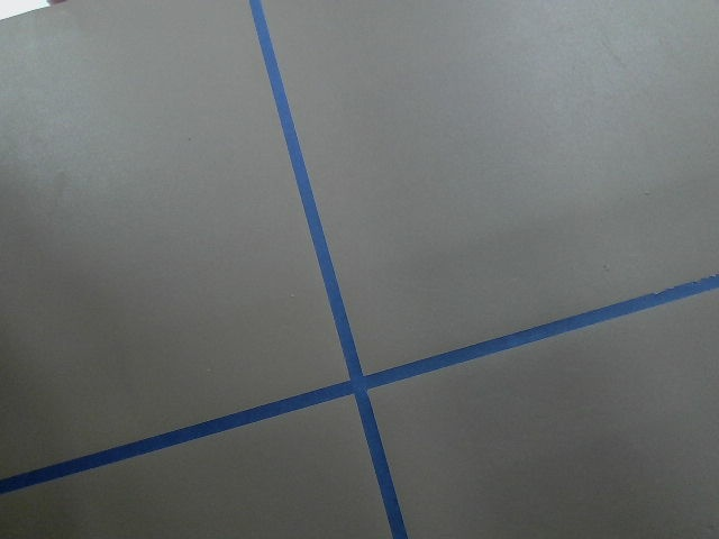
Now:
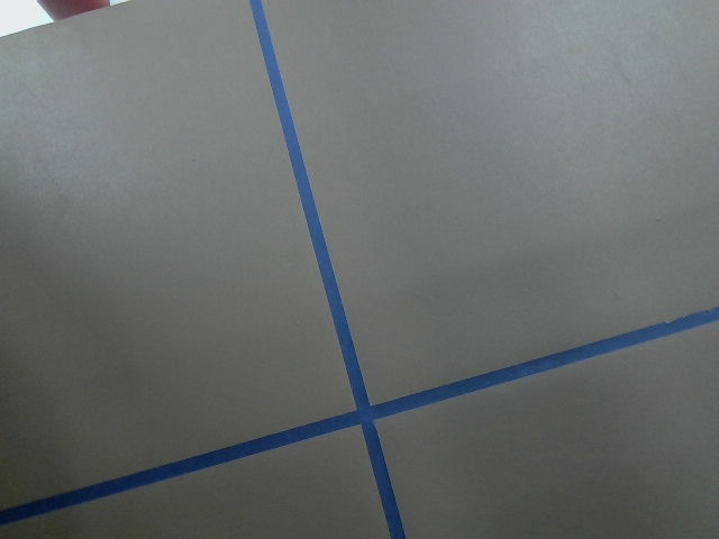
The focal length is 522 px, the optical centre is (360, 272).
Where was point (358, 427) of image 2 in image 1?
[352, 396]
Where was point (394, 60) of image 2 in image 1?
[387, 39]
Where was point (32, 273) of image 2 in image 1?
[30, 249]
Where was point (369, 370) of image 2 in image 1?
[362, 341]
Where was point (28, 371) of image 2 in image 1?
[27, 344]
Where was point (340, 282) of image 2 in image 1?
[334, 256]
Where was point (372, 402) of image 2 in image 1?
[365, 372]
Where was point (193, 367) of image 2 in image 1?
[189, 340]
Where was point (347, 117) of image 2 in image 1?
[341, 95]
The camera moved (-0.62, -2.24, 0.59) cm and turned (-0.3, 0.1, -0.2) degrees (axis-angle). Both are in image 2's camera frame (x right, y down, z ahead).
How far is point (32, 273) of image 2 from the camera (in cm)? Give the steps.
In image 1: (30, 249)
Lens distortion: small
Without the rotation = (30, 249) rotated by (0.3, -0.1, 0.2) degrees = (29, 245)
Shift in y = 245 - 273 = -28 px
Pixels from centre = 245 - 272 = -27 px
Depth = (focal length * move down - pixels from centre * move ahead) / shift = (522 * (-2.24) - (-27) * 0.59) / (-28) = (-1169.28 - (-15.93)) / (-28) = -1153.35 / (-28) = 41.2 cm
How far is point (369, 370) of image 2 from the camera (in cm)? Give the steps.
In image 1: (362, 341)
Lens distortion: small
Without the rotation = (362, 341) rotated by (0.3, -0.1, 0.2) degrees = (361, 338)
Shift in y = 338 - 370 = -32 px
Pixels from centre = 338 - 272 = 66 px
Depth = (focal length * move down - pixels from centre * move ahead) / shift = (522 * (-2.24) - 66 * 0.59) / (-32) = (-1169.28 - 38.94) / (-32) = -1208.22 / (-32) = 37.8 cm
